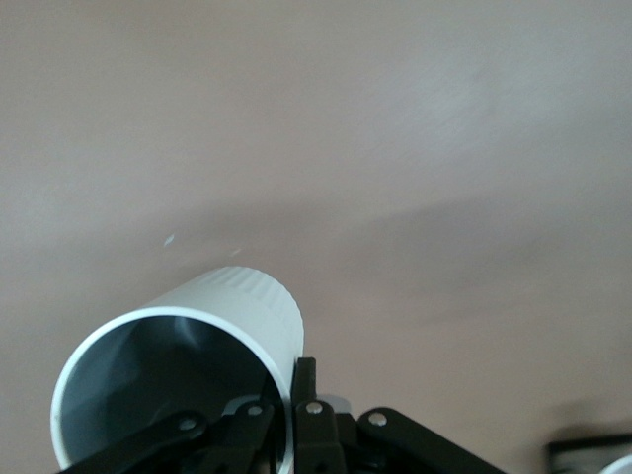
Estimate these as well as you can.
At which pixel can you see any cup, and how far away, in inches?
Answer:
[189, 370], 8.1 inches
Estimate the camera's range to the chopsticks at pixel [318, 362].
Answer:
not in view
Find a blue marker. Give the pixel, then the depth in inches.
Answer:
not found
Guess how far the surface at [596, 65] is from the lens.
Answer:
12.7 inches
